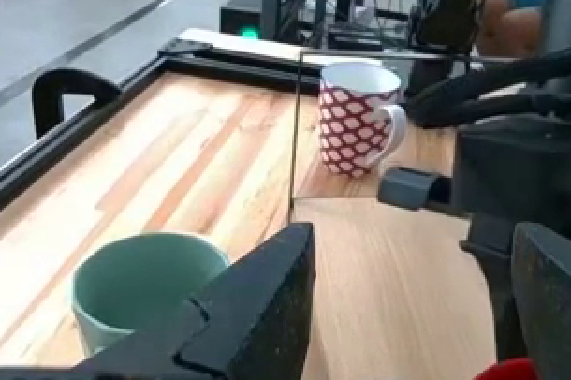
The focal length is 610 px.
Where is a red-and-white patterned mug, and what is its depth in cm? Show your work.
Location: (360, 137)
Edge pixels: (362, 62), (362, 175)
Span in pixels = 175 - 62 = 113 px
Actual span ~ 12.2 cm
Distance = focal length * actual span / span in pixels = 610 * 12.2 / 113 = 65.9 cm
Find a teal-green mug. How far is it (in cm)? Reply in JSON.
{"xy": [135, 279], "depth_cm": 38.4}
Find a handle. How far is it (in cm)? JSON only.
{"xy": [390, 111], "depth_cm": 62.4}
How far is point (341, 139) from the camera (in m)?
0.637
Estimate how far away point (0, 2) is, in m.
3.635
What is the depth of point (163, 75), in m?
0.836
